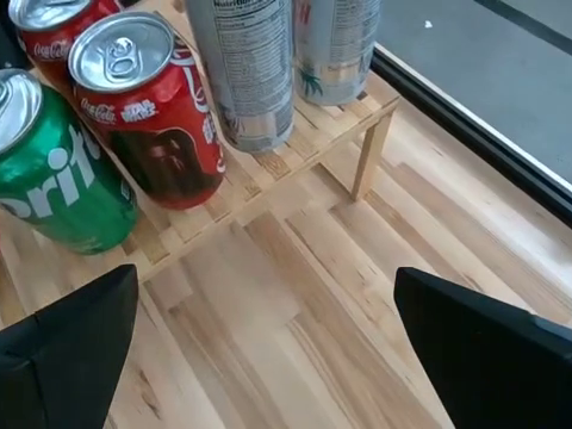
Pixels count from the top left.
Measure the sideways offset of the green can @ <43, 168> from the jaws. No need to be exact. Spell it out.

Eleven centimetres to the left.

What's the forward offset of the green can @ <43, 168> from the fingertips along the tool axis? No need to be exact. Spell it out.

Nine centimetres.

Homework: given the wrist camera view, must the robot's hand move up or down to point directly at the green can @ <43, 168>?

Up.

